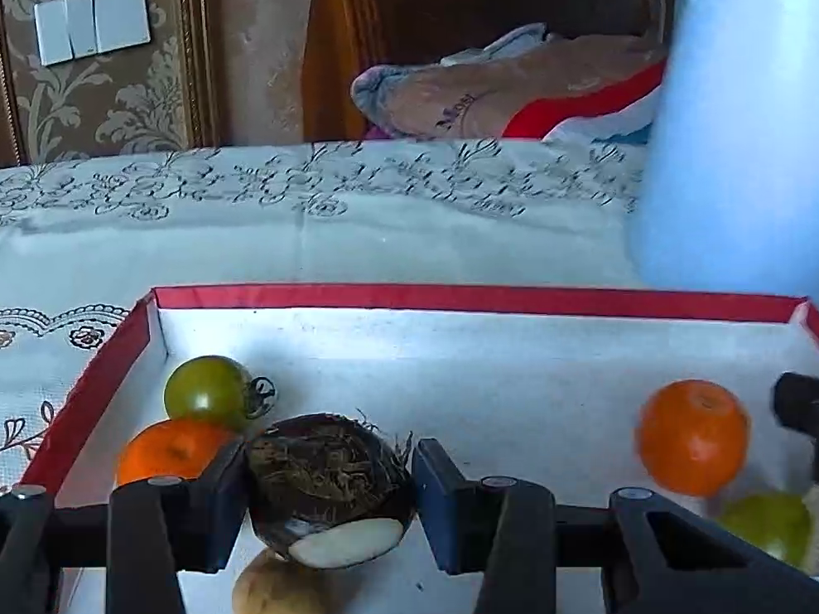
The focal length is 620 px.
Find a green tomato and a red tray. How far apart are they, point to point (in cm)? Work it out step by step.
Green tomato: pixel (206, 388), depth ≈ 21.4 cm
Red tray: pixel (469, 299), depth ≈ 25.8 cm
Offset across the image ≈ 10.7 cm
Depth offset = 25.8 - 21.4 = 4.4 cm
Distance = √(offset across the image² + depth offset²) = √(10.7² + 4.4²) = 11.6 cm
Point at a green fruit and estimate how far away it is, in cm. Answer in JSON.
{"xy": [768, 523], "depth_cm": 14.6}
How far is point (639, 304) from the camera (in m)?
0.252
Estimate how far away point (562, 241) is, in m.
0.371
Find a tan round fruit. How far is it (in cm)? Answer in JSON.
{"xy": [281, 593], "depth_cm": 15.1}
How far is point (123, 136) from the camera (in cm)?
89.6
